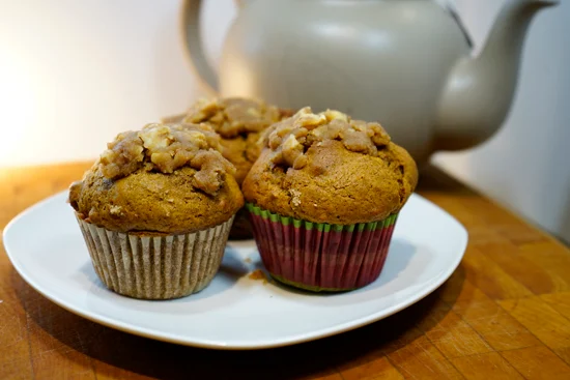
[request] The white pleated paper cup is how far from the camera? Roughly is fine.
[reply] Around 39 cm.
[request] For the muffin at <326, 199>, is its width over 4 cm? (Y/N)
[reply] Y.
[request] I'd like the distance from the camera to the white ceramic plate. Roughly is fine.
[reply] Around 41 cm.
